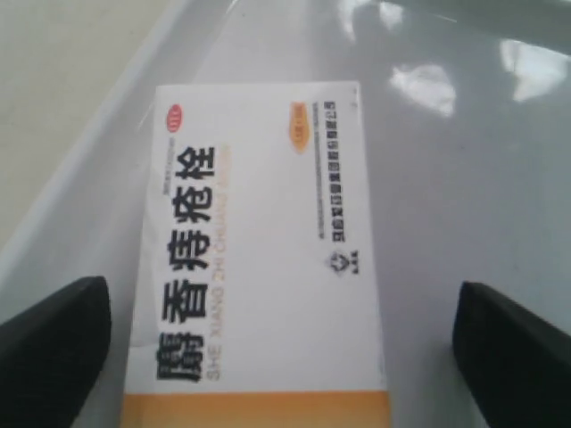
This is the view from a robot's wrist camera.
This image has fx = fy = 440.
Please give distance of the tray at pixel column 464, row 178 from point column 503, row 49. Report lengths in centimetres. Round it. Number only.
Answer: 6
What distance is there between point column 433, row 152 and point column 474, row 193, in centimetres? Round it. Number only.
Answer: 2
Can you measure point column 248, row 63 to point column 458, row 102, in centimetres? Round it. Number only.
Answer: 8
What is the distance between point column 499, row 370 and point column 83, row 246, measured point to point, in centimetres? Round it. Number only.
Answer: 12
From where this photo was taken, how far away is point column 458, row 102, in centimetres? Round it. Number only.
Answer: 16
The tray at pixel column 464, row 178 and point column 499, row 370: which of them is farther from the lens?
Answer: tray at pixel column 464, row 178
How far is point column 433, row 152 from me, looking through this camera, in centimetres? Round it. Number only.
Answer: 15
